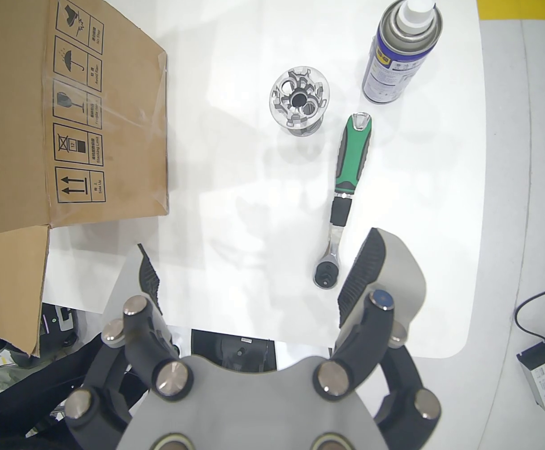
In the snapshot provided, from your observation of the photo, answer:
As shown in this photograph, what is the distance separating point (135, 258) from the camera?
9.9 cm

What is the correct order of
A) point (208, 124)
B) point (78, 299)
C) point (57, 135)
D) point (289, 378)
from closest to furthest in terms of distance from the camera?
point (289, 378) → point (57, 135) → point (208, 124) → point (78, 299)

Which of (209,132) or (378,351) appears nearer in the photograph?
(378,351)

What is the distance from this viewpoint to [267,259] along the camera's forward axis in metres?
0.30

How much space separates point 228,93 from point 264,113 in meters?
0.06

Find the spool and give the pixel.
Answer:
(298, 102)

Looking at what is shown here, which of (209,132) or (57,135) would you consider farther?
(209,132)

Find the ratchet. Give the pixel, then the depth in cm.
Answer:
[352,154], 23.5 cm

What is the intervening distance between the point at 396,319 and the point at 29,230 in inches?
11.43

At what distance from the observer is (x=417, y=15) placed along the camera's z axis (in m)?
0.13

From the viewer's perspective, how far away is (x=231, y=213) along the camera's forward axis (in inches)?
12.18

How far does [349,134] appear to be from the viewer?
0.24 m

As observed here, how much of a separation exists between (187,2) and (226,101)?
6.27 inches

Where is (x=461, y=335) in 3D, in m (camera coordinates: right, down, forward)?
(0.227, 0.134, 0.253)

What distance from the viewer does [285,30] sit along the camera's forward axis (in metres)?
0.25

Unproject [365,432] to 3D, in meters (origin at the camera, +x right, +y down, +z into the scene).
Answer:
(0.022, 0.049, 0.049)

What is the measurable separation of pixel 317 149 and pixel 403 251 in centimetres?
20.4

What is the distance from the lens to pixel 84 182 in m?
0.20

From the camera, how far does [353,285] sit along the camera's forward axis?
0.09m

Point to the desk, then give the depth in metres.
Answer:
[234, 37], 0.269 metres
